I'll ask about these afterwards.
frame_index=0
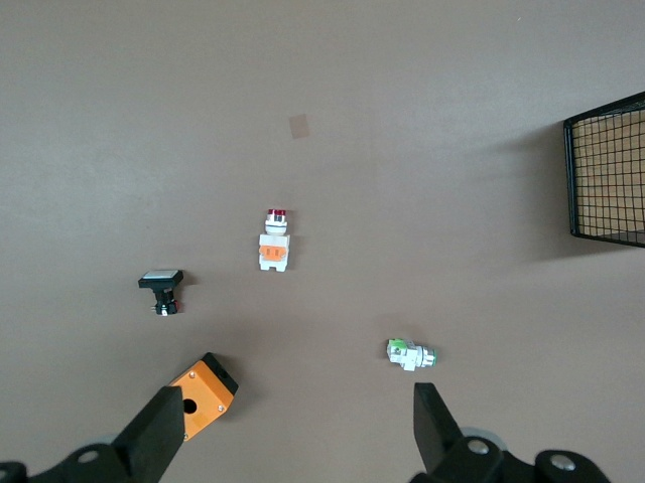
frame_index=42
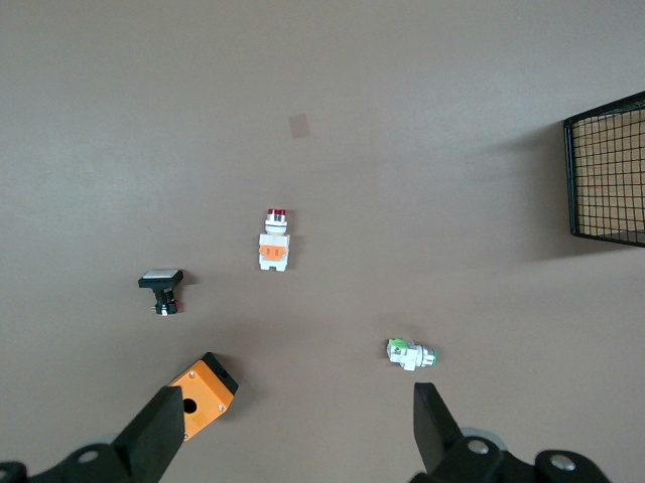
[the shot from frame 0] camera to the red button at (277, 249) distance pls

The red button at (277, 249) sits about 52.1 cm away.

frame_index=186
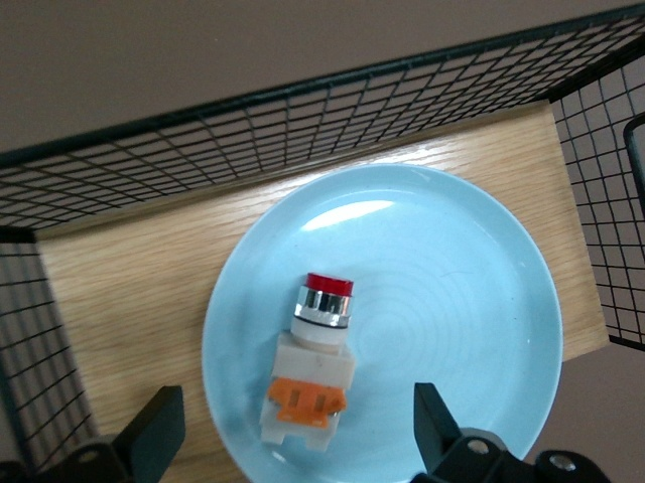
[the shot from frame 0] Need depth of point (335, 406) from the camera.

Roughly 57.8 cm from the viewpoint.

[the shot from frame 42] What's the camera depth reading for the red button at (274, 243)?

52.0 cm, roughly.

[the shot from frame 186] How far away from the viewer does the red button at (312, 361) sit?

The depth is 18.8 cm.

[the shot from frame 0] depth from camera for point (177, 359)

It's about 57.5 cm away.

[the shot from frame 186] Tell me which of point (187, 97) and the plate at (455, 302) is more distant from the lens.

It's point (187, 97).

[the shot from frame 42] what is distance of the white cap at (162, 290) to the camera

I'd say 53.1 cm.

